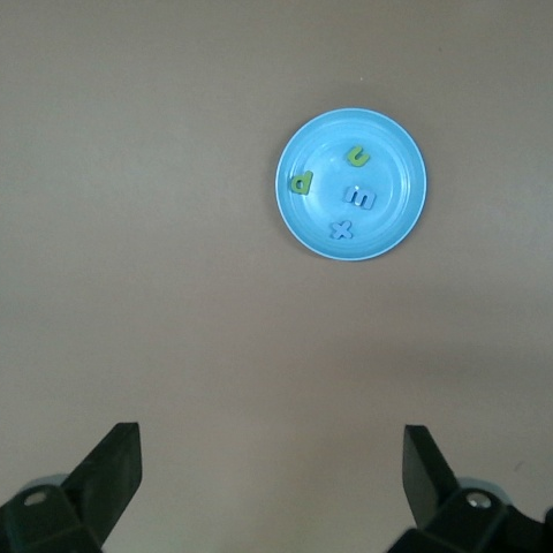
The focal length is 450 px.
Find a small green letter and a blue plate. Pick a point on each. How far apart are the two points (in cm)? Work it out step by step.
Small green letter: pixel (302, 181), depth ~ 60.9 cm
Blue plate: pixel (350, 175), depth ~ 61.0 cm
Difference in the image plane ~ 6.7 cm
Depth difference = 61.0 - 60.9 = 0.1 cm
Straight-line distance = sqrt(difference in the image plane**2 + depth difference**2) = sqrt(6.7**2 + 0.1**2) = 6.7 cm
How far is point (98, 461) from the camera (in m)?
0.122
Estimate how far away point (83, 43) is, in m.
0.607
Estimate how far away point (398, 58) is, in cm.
59.5
